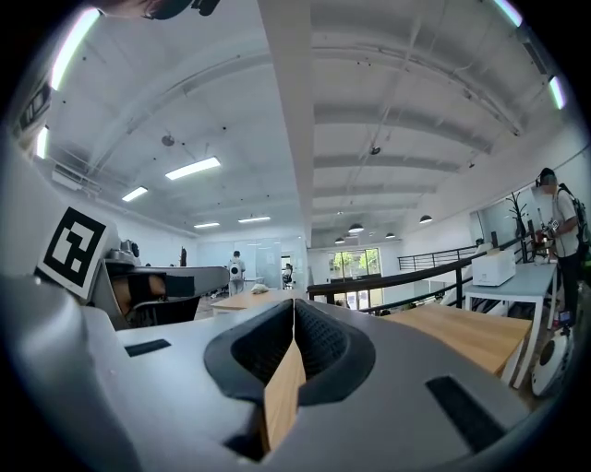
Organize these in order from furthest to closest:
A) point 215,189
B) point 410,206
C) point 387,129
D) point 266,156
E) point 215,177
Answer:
point 410,206 > point 215,189 > point 215,177 > point 266,156 > point 387,129

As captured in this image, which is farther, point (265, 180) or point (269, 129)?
point (265, 180)

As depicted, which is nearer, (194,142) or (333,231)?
(194,142)

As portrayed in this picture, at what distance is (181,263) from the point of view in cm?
292.6

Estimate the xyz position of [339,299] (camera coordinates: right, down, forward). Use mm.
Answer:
(2115, 3219, 6299)

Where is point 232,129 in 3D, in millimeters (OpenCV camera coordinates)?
(-1213, -1983, 2148)

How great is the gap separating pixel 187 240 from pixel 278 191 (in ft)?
16.022

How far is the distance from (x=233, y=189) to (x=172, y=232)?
3625 millimetres

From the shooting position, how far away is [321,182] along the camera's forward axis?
166.24 inches

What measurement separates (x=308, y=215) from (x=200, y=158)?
2.889 metres

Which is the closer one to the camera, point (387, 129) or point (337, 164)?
point (387, 129)

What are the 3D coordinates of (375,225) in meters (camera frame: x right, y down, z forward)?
(3.991, -0.415, 6.470)

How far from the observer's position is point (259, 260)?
559.5cm

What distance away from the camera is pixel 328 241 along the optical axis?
668.5 cm

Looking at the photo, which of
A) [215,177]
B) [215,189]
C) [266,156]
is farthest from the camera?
[215,189]

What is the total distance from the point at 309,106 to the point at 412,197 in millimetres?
6243

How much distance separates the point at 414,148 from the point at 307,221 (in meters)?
3.385

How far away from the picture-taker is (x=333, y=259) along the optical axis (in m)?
6.511

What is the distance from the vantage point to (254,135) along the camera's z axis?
7.748 feet

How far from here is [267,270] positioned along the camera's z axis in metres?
5.480

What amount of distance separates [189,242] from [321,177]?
6371mm

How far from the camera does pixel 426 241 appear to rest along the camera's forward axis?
4.514 meters

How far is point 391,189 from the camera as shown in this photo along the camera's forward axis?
4.308 metres
